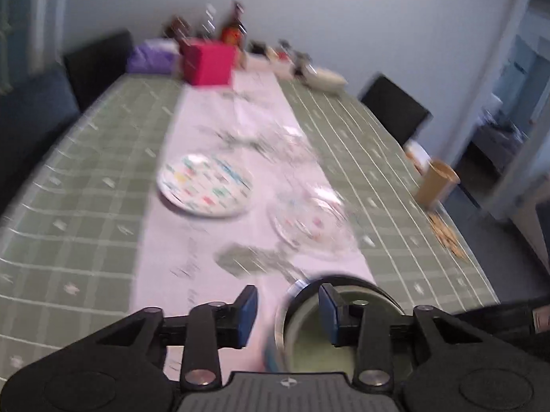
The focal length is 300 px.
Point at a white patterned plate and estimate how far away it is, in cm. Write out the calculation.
Position in the image: (210, 186)
Edge pixels: (157, 183), (252, 187)
Size in the image = √((252 − 157)² + (187 − 183)²) = 95 px
Real size ≈ 14.3 cm
Depth = focal length × real size ÷ size in the image = 300 × 14.3 ÷ 95 = 45.2 cm
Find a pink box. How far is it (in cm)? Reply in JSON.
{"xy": [208, 62], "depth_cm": 70.9}
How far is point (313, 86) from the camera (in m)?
0.946
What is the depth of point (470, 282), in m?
0.435
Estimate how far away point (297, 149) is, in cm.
59.8
